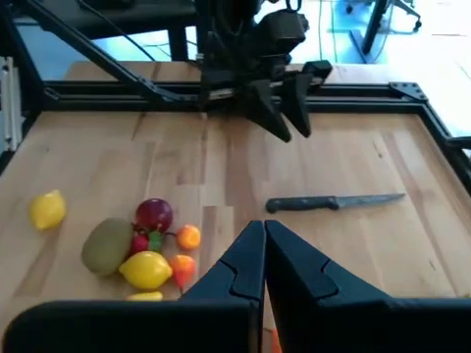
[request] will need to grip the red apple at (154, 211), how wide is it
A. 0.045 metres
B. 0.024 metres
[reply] A. 0.045 metres
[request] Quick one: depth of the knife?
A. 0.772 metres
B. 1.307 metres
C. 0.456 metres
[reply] C. 0.456 metres
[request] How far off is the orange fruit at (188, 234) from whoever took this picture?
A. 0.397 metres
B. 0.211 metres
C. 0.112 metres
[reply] A. 0.397 metres
